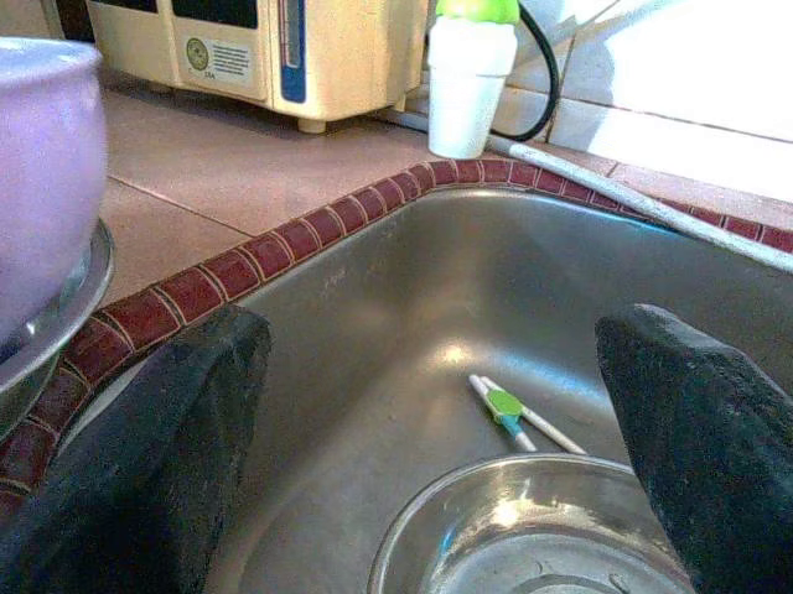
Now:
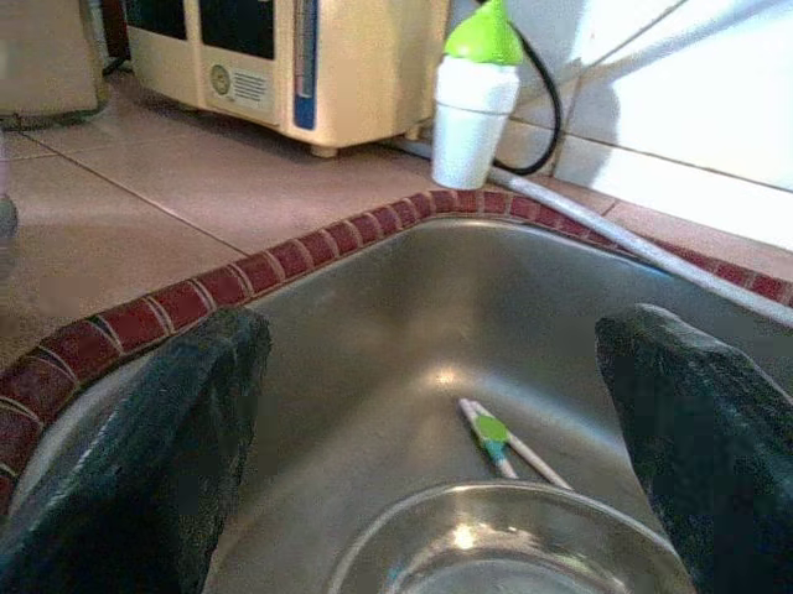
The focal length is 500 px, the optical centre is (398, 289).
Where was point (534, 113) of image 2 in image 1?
[527, 77]
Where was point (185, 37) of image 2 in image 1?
[155, 10]
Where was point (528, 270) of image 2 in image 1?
[533, 238]
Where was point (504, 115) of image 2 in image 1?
[503, 78]
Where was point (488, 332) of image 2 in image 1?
[495, 305]
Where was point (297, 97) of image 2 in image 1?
[284, 67]
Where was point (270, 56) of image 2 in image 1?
[252, 24]
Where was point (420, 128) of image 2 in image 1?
[407, 99]
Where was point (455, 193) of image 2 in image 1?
[454, 163]
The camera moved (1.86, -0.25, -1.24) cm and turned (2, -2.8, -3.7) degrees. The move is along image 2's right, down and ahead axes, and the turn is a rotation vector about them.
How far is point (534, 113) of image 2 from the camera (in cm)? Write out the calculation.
In image 1: (527, 77)
Lens distortion: small
Without the rotation = (527, 77) rotated by (-2, 2.8, 3.7) degrees = (564, 104)
Disparity in x = 564 − 534 = 30 px
Pixels from centre = 564 − 398 = 166 px
Depth = (focal length × move right − pixels from centre × move ahead) ÷ disparity = (500 × 1.86 − 166 × (-1.24)) ÷ 30 = (930 − (-205.84)) ÷ 30 = 1135.84 ÷ 30 = 37.9 cm
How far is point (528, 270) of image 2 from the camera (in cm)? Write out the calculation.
In image 1: (533, 238)
Lens distortion: small
Without the rotation = (533, 238) rotated by (-2, 2.8, 3.7) degrees = (562, 265)
Disparity in x = 562 − 528 = 34 px
Pixels from centre = 562 − 398 = 164 px
Depth = (focal length × move right − pixels from centre × move ahead) ÷ disparity = (500 × 1.86 − 164 × (-1.24)) ÷ 34 = (930 − (-203.36)) ÷ 34 = 1133.36 ÷ 34 = 33.3 cm
